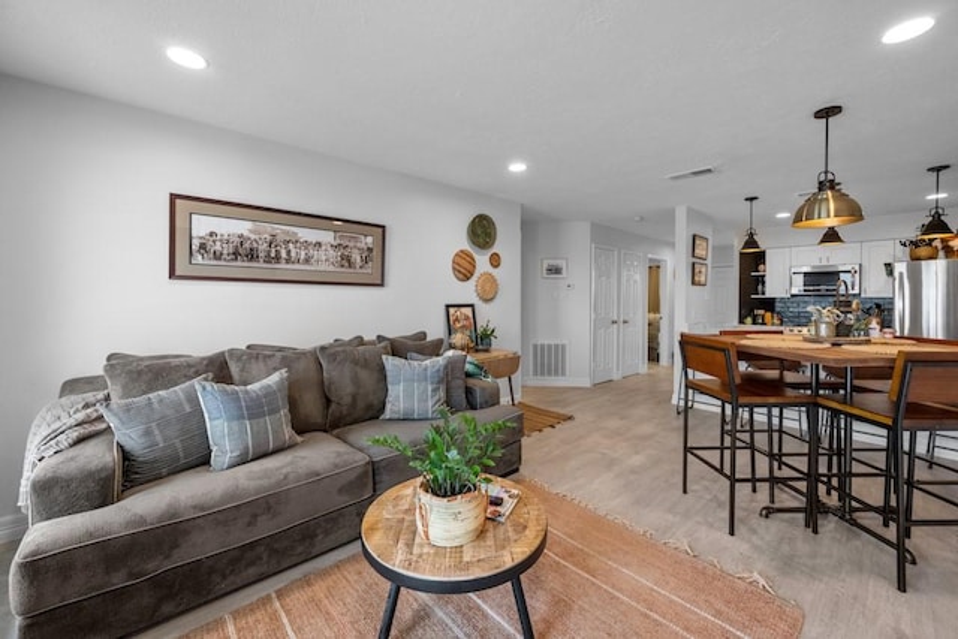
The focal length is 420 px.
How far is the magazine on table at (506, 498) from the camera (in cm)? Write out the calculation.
Edges: (501, 480), (501, 522)
Real size ~ 16.8 cm
Apparent size = 522 - 480 = 42 px
Depth = focal length * real size / apparent size = 420 * 16.8 / 42 = 168.0 cm
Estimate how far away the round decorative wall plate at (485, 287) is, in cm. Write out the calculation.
Edges: (487, 271), (487, 303)
Real size ~ 34.8 cm
Apparent size = 303 - 271 = 32 px
Depth = focal length * real size / apparent size = 420 * 34.8 / 32 = 456.7 cm
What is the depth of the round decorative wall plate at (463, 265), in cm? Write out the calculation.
Edges: (463, 249), (463, 282)
Real size ~ 34.7 cm
Apparent size = 282 - 249 = 33 px
Depth = focal length * real size / apparent size = 420 * 34.7 / 33 = 441.6 cm
